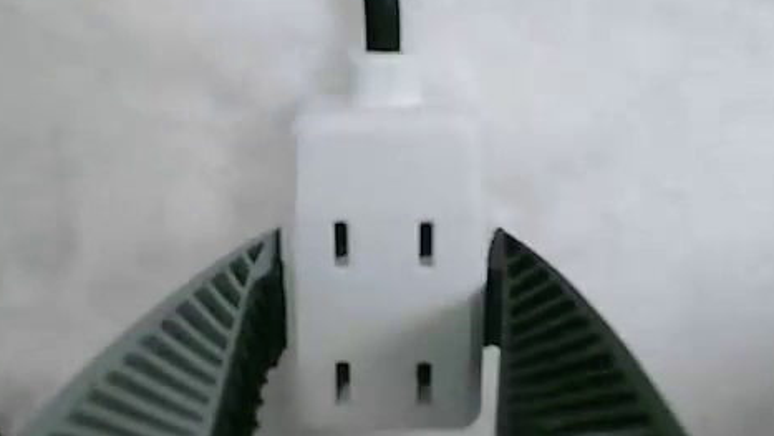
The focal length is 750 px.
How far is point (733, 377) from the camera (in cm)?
13.4
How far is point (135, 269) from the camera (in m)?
0.132
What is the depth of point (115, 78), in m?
0.121
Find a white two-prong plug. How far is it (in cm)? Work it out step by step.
Pixel: (387, 269)
Edge pixels: (293, 238), (485, 244)
Size in the image = √((485 - 293)² + (244 - 238)²) = 192 px
True size ≈ 2.8 cm
Depth = focal length · true size / size in the image = 750 · 2.8 / 192 = 10.9 cm
